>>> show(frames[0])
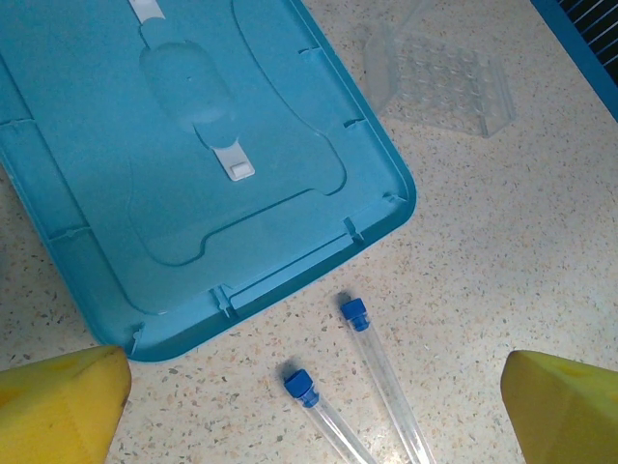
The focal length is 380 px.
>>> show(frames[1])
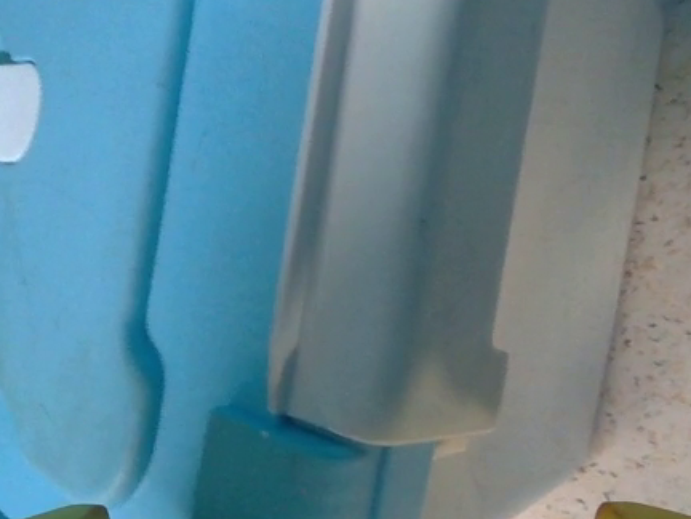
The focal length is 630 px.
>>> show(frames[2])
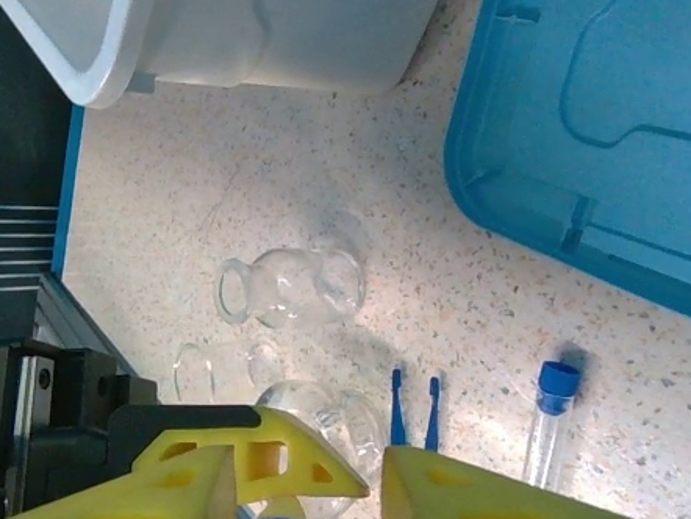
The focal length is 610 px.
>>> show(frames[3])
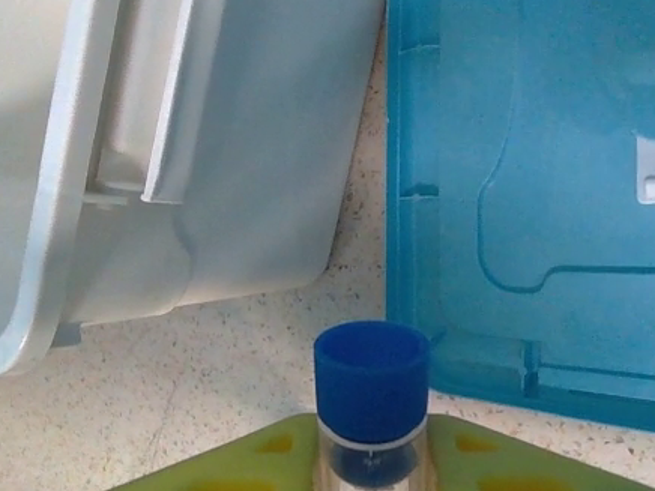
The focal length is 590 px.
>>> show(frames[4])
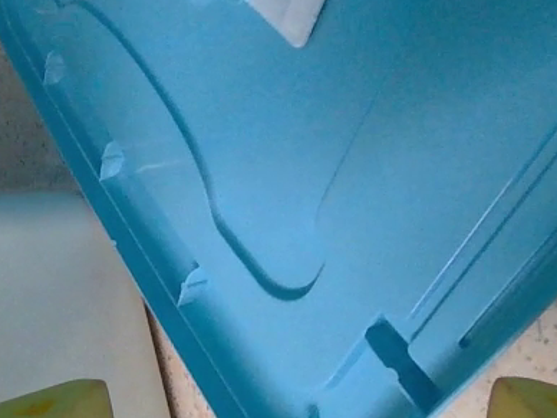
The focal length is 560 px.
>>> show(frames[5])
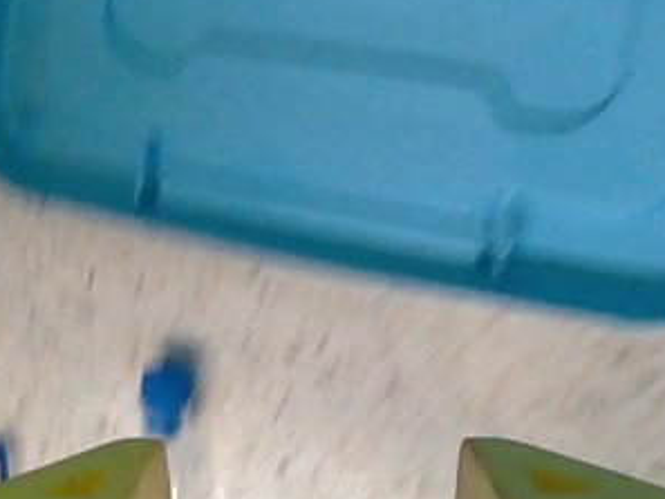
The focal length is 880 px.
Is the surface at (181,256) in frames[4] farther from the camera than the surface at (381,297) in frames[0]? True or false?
False
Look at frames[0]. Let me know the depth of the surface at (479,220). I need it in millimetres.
333
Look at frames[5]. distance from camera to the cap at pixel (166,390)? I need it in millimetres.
269
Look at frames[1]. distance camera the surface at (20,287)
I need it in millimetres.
142
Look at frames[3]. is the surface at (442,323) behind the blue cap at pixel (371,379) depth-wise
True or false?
True
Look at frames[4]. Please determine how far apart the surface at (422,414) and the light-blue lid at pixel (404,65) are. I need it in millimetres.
81
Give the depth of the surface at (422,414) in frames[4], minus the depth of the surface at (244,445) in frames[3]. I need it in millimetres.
50
